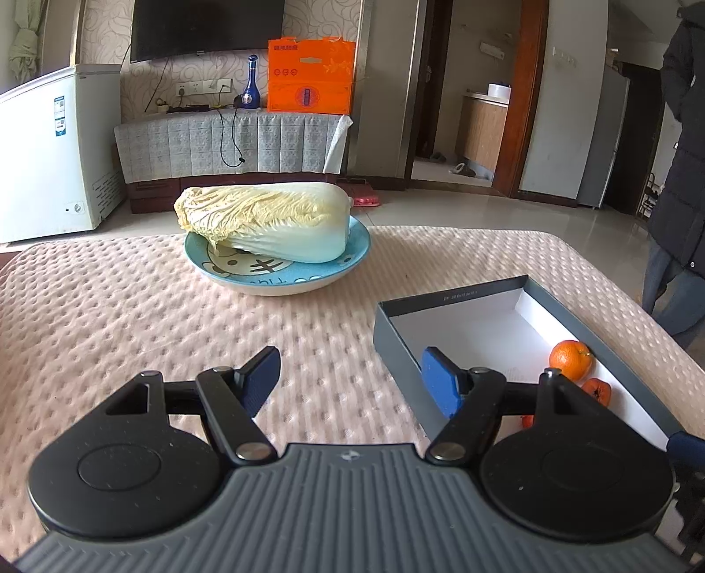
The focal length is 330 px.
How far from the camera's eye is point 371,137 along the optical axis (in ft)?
6.416

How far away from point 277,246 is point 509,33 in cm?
400.7

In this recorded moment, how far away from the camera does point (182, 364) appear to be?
0.226 m

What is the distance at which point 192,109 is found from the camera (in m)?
1.554

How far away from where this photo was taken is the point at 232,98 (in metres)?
1.662

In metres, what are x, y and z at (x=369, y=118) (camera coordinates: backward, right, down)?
(-1.881, 0.109, -0.983)

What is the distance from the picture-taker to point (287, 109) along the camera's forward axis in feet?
4.750

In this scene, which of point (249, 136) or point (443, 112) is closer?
point (249, 136)

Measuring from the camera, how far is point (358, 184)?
6.505ft

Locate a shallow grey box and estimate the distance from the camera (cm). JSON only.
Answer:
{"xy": [440, 303], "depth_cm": 27.4}

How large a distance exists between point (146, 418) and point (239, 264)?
0.296 meters

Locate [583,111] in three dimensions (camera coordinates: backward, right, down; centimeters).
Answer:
(-208.4, 204.8, -145.3)

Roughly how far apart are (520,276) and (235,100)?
184.6 centimetres

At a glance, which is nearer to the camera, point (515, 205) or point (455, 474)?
point (455, 474)

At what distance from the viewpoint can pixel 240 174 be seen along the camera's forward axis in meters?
1.541

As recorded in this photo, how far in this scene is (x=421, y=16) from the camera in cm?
154.8

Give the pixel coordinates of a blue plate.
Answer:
[282,281]

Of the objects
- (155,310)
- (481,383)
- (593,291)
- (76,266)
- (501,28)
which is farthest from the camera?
(501,28)

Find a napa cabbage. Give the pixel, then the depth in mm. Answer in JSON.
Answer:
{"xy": [264, 221], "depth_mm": 314}

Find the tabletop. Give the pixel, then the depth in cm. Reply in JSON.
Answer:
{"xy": [132, 308], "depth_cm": 26.8}

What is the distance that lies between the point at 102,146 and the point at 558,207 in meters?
3.500
